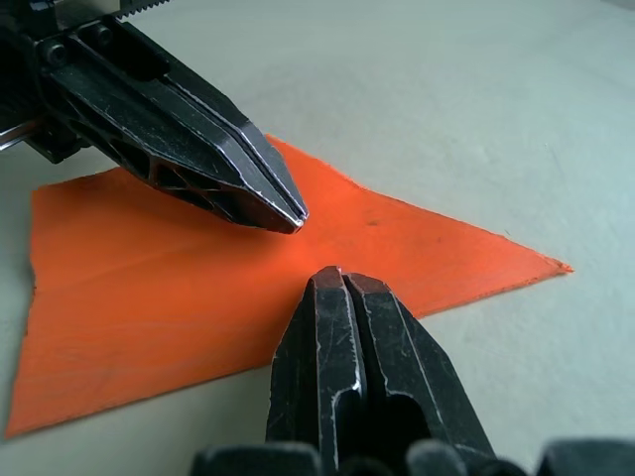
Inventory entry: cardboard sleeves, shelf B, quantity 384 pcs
what's the real distance the spot at pixel <496, 329> to the spot at pixel <35, 318>
=> Approximately 4.8 inches.
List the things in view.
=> A black two-fingered gripper, a flat orange piece of material and a pale grey surface.
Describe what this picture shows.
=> The two black fingers of a gripper are held over a flat, pointed orange piece of material lying on a pale grey surface.
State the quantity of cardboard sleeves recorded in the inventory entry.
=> 384 pcs
How far is the paper at <148, 288> away from the spot at pixel <535, 249>?
=> Approximately 4.3 inches.
What's the distance from my viewpoint to the spot at pixel <496, 329>?
=> Approximately 3.9 inches.
Relative to the camera, is the paper at <148, 288> farther off than the spot at pixel <271, 118>? (yes/no)
=> No.
